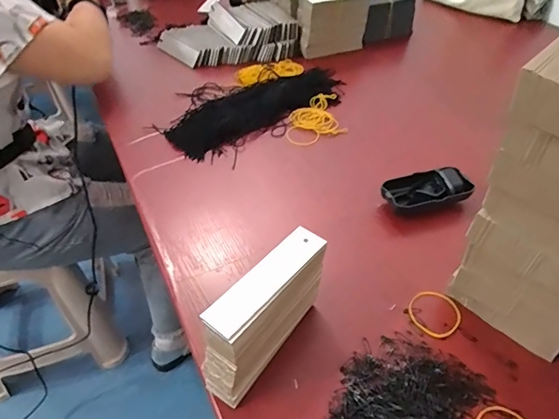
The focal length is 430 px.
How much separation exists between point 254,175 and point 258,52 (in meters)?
0.330

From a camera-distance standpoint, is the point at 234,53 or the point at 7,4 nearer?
the point at 7,4

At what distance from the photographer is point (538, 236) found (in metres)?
0.326

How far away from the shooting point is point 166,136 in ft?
2.102

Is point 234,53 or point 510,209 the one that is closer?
point 510,209

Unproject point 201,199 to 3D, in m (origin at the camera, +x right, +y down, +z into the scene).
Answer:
(-0.101, -0.013, 0.555)

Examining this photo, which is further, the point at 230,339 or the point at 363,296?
the point at 363,296

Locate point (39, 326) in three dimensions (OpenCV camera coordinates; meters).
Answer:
(-0.729, 0.354, 1.306)

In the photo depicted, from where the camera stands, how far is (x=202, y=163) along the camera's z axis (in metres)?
0.599

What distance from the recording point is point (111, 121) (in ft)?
2.165

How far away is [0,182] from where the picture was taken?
76.6 centimetres

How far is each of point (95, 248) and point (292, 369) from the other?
624 mm

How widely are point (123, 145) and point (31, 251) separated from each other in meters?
0.357

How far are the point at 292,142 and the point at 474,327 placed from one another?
35.3cm

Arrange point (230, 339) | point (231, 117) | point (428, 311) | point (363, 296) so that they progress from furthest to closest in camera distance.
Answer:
point (231, 117)
point (363, 296)
point (428, 311)
point (230, 339)

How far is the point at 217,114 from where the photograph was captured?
2.161 ft

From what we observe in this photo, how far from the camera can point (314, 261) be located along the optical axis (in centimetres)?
38.0

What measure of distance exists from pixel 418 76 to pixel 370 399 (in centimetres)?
67.5

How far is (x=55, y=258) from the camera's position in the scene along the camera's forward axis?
33.74 inches

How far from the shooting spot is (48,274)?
961mm

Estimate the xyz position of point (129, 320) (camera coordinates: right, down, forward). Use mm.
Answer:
(-449, 332, 1290)

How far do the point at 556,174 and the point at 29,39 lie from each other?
0.656 m

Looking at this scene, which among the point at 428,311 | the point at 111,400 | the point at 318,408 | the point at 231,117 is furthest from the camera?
the point at 111,400
